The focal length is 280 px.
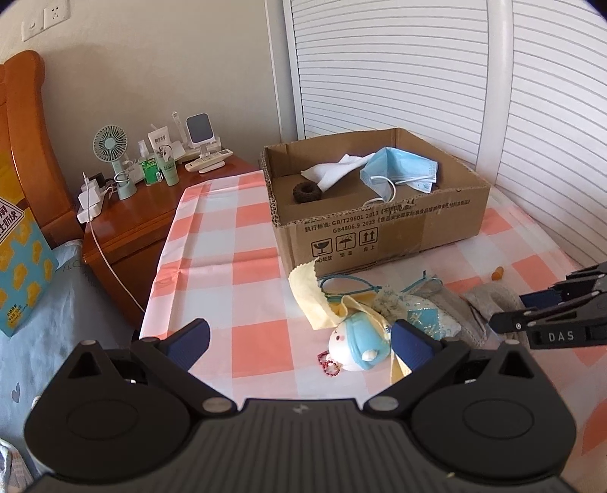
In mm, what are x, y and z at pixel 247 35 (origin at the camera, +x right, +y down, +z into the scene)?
(-187, -782, 765)

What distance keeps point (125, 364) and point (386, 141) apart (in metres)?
0.512

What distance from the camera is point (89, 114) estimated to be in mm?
625

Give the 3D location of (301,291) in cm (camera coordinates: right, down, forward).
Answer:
(0.0, 3.0, 23.1)

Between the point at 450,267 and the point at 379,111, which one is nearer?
the point at 450,267

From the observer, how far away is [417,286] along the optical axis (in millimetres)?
260

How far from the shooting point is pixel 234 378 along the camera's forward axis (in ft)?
0.744

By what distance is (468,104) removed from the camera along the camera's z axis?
17.80 inches

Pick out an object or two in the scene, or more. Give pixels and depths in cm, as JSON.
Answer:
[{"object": "small fan", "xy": [112, 148], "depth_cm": 59.5}, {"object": "wooden nightstand", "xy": [152, 212], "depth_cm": 58.1}]

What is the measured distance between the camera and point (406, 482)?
34 millimetres

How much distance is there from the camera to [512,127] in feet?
1.202

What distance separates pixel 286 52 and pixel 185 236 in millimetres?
877

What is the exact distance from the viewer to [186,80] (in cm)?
75.9

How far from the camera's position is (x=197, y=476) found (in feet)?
0.116

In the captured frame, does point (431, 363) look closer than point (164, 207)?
Yes

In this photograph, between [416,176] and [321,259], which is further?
[416,176]

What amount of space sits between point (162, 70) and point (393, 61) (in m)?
0.705

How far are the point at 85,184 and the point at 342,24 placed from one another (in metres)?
0.850
